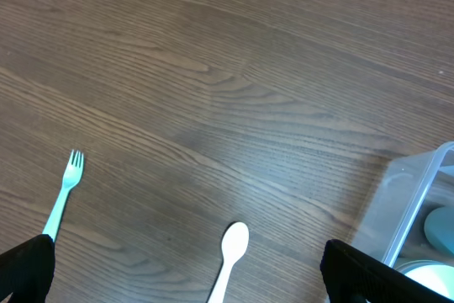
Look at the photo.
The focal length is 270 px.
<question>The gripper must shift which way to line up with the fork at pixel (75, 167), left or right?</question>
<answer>Left.</answer>
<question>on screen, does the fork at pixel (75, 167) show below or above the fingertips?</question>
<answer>Above.</answer>
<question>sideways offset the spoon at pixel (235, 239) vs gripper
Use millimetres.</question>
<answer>Right 60 mm.</answer>
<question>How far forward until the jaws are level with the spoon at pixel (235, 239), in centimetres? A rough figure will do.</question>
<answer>Approx. 20 cm.</answer>
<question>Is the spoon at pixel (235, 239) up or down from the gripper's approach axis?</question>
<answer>Down.</answer>
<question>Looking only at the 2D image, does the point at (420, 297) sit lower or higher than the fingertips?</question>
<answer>Lower.</answer>
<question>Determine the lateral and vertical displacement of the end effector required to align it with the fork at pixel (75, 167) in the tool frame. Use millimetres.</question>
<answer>Left 166 mm, then down 118 mm.</answer>
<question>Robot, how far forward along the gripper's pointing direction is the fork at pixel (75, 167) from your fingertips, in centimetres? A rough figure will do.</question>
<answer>Approx. 27 cm.</answer>
